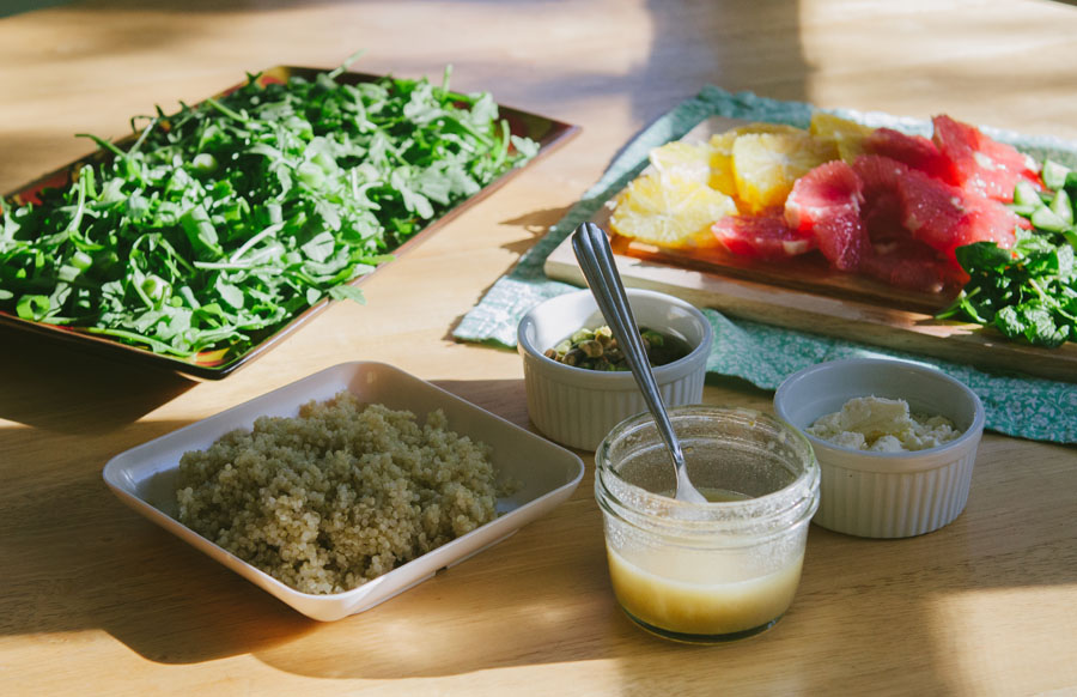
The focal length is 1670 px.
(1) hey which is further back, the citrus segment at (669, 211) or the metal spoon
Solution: The citrus segment
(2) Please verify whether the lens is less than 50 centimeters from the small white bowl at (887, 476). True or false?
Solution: False
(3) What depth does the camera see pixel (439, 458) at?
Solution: 69.4 centimeters
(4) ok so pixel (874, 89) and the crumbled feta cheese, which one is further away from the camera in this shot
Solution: Pixel (874, 89)
